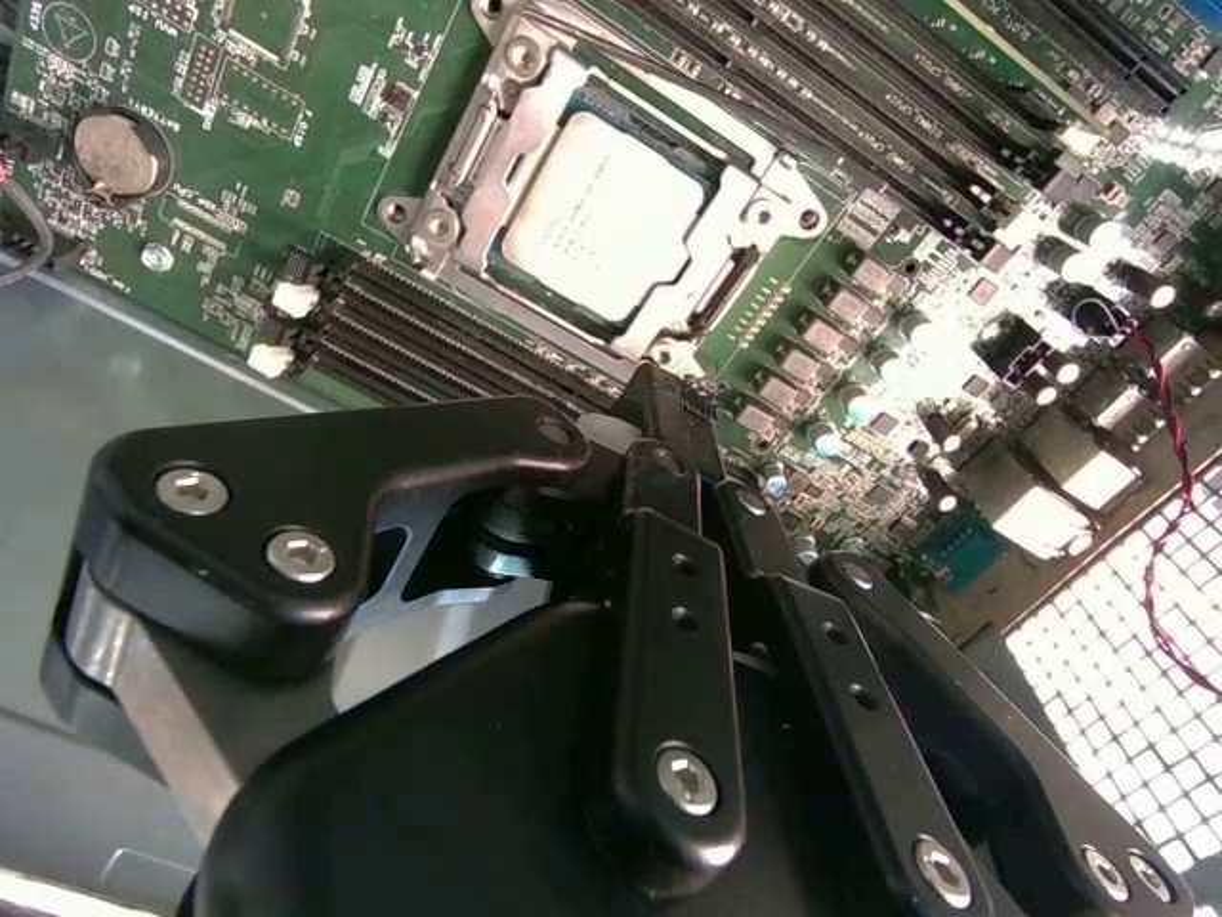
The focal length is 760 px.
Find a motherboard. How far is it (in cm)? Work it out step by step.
Location: (881, 218)
Endpoints: (126, 295), (1205, 295)
Apparent span = 1205 - 126 = 1079 px
True span ≈ 30.0 cm
Distance = focal length * true span / apparent span = 760 * 30.0 / 1079 = 21.1 cm
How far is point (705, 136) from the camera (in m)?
0.187
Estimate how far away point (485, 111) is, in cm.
18.1
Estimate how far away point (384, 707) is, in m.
0.068
